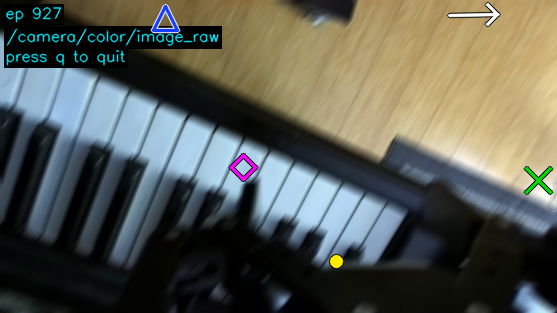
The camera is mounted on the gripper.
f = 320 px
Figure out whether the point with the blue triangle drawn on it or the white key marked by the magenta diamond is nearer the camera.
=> white key marked by the magenta diamond
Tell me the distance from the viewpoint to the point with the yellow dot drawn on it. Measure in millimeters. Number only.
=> 295
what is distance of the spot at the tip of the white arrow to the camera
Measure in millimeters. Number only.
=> 967
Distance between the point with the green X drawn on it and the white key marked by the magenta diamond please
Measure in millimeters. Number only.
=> 1283
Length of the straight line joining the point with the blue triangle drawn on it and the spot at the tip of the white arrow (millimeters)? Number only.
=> 994
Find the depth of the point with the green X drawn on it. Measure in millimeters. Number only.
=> 1130
